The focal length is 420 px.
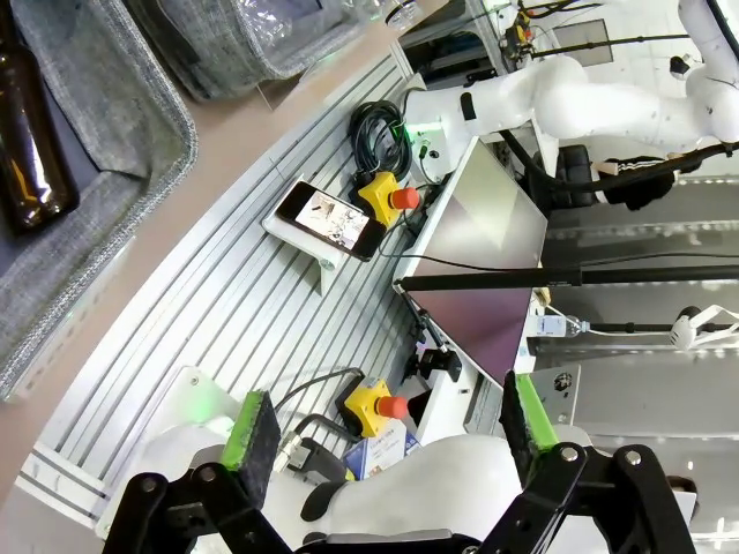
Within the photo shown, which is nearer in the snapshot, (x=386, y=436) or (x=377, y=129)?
(x=386, y=436)

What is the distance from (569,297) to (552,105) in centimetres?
255.3

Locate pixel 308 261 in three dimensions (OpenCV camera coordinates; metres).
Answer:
(-0.097, -0.034, 0.640)

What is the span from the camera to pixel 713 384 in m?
2.068

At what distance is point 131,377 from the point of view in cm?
40.3

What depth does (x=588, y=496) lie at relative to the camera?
8.9 centimetres

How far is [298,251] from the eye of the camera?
0.622 metres

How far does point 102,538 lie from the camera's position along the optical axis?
0.333 m

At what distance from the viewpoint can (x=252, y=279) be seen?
55.1 cm

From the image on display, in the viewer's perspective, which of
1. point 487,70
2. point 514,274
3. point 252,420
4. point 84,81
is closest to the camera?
point 252,420

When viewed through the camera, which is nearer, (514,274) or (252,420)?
(252,420)

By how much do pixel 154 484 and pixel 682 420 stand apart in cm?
299.0

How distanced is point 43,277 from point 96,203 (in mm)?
66

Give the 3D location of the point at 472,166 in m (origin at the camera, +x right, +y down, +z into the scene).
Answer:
(0.258, -0.298, 1.022)

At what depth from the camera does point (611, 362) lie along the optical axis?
8.643 feet

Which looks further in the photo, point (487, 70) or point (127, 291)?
point (487, 70)

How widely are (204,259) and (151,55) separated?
0.308m

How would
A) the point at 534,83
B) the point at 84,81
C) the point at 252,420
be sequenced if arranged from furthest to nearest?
the point at 534,83, the point at 84,81, the point at 252,420

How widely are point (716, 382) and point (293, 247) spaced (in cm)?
291.4

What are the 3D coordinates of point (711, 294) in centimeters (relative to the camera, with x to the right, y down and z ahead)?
(240.7, 8.2, 226.7)

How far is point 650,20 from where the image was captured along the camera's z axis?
1.995 metres

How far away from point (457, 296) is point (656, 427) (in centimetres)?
232.4

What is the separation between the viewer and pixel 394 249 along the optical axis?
2.724 ft
